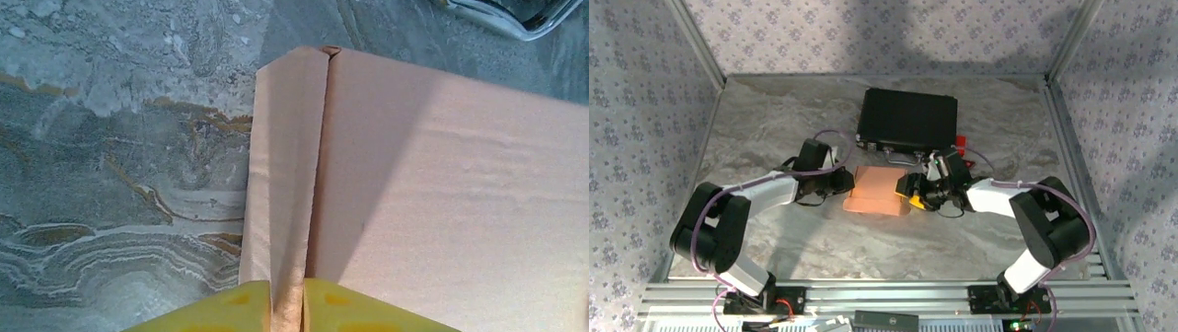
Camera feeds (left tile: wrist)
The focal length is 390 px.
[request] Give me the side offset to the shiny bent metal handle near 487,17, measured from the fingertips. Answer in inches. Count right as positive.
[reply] +3.8
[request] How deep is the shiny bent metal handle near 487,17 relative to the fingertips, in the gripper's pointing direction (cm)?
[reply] 12.8
